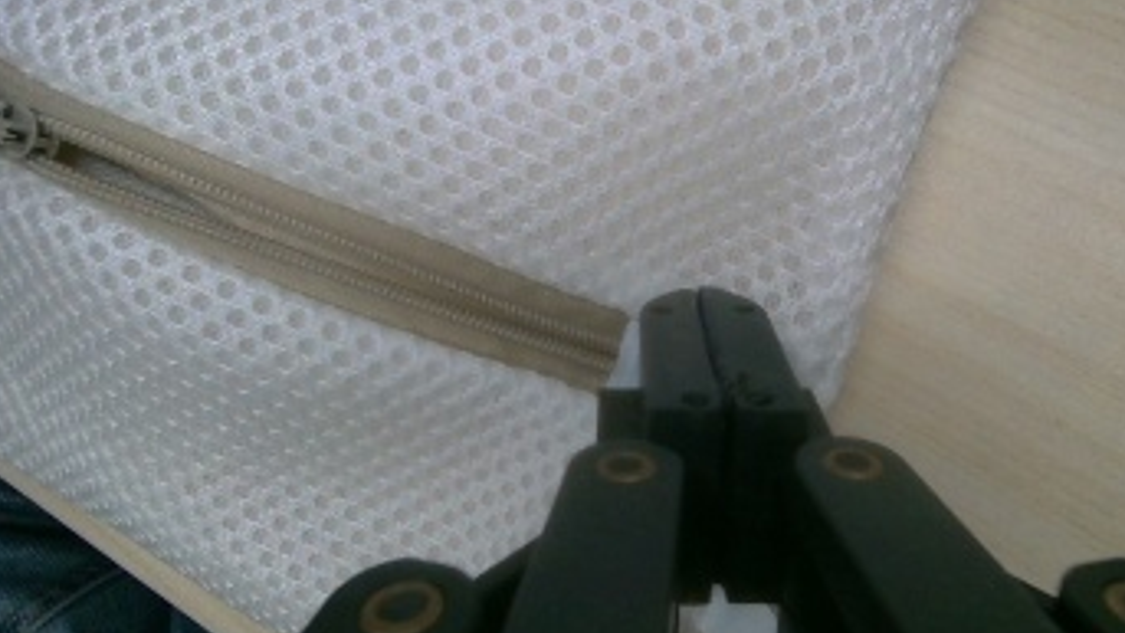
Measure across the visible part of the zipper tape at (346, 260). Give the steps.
Physical size ≈ 1.6 cm
Opposite edges: (246, 268), (281, 184)
Size in the image = √((281 - 246)² + (268 - 184)²) = 91 px
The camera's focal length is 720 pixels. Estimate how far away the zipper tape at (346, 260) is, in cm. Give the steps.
Depth = focal length · physical size / size in the image = 720 · 1.6 / 91 = 12.7 cm
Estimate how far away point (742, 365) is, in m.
0.078
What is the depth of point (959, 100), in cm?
10.7
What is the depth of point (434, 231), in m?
0.121
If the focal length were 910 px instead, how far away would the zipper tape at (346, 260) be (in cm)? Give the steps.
Depth = focal length · physical size / size in the image = 910 · 1.6 / 91 = 16.0 cm
